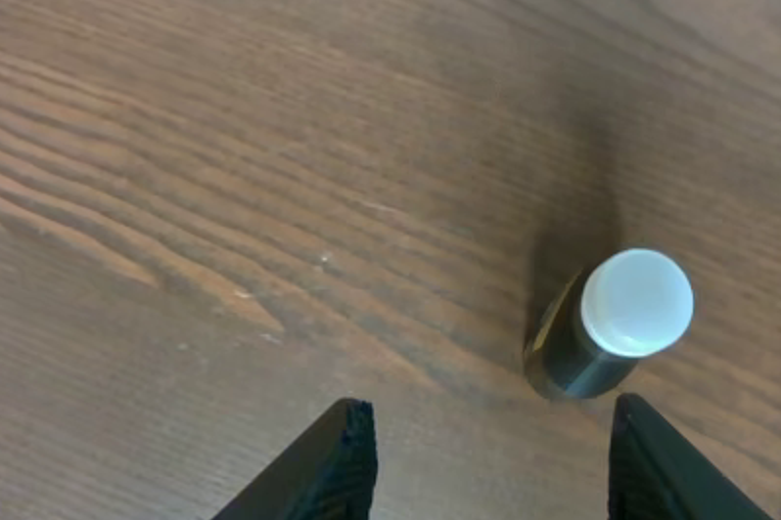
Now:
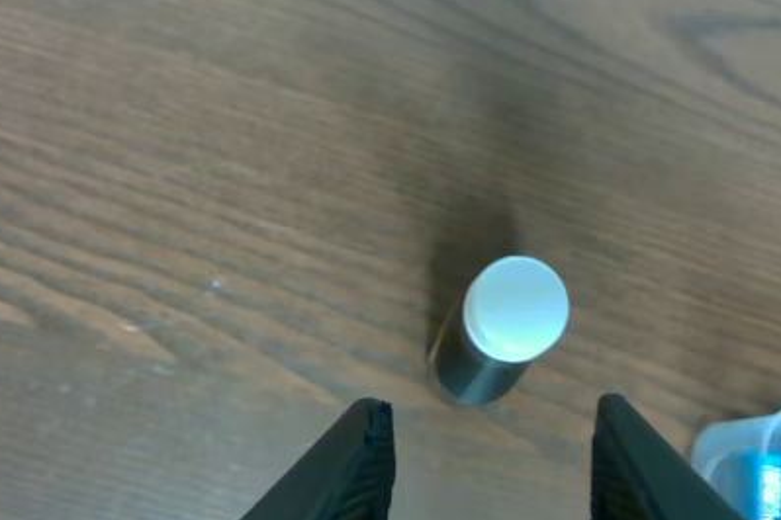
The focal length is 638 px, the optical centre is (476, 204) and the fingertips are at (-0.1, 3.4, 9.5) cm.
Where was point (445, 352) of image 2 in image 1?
[554, 343]
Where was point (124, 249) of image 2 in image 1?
[240, 219]
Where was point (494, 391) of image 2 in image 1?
[599, 386]
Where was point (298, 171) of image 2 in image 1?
[407, 154]
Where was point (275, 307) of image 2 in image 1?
[378, 286]
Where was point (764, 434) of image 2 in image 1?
out of view
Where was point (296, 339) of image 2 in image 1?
[397, 319]
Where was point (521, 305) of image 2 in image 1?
[643, 299]
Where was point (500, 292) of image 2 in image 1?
[622, 285]
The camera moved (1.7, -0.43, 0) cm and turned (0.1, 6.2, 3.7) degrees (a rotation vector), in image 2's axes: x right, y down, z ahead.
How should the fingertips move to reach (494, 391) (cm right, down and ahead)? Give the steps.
Same point in image 1: (599, 386)
Lens distortion: small
Without the rotation = (599, 386) rotated by (-0.1, -6.2, -3.7) degrees = (540, 378)
Parallax in x = 540 - 494 = 46 px
Pixels from centre = 540 - 476 = 64 px
Depth = (focal length * move right - pixels from centre * move ahead) / parallax = (638 * 1.7 - 64 * 0) / 46 = (1084.6 - 0) / 46 = 1084.6 / 46 = 23.6 cm
Right of the camera = (x - centre x) * depth / focal length = (494 - 476) * 23.6 / 638 = 0.7 cm
Down from the camera = (y - centre y) * depth / focal length = (391 - 204) * 23.6 / 638 = 6.9 cm
From the fingertips = (right, down, depth) - fingertips = (0.7, 6.9, 23.6) - (-0.1, 3.4, 9.5) = (0.8, 3.5, 14.1) cm
If I closed now, would that point be between the fingertips? no
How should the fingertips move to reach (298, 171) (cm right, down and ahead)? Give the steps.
Same point in image 1: (407, 154)
Lens distortion: small
Without the rotation = (407, 154) rotated by (-0.1, -6.2, -3.7) degrees = (333, 161)
Parallax in x = 333 - 298 = 35 px
Pixels from centre = 333 - 476 = -143 px
Depth = (focal length * move right - pixels from centre * move ahead) / parallax = (638 * 1.7 - (-143) * 0) / 35 = (1084.6 - 0) / 35 = 1084.6 / 35 = 31.0 cm
Right of the camera = (x - centre x) * depth / focal length = (298 - 476) * 31.0 / 638 = -8.6 cm
Down from the camera = (y - centre y) * depth / focal length = (171 - 204) * 31.0 / 638 = -1.6 cm
From the fingertips = (right, down, depth) - fingertips = (-8.6, -1.6, 31.0) - (-0.1, 3.4, 9.5) = (-8.5, -5.0, 21.5) cm
If I closed now, would that point be between the fingertips? no
